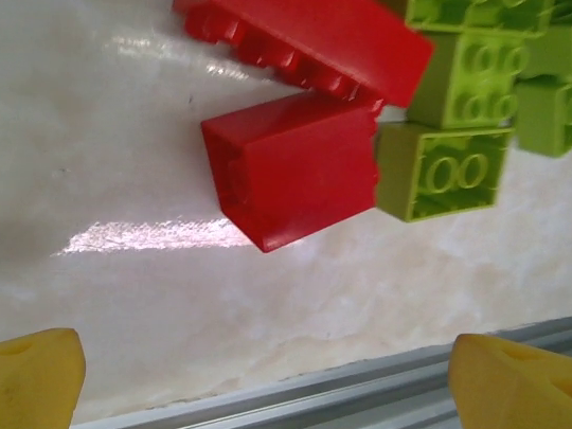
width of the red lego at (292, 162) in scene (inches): 1.9
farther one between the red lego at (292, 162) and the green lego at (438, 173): green lego
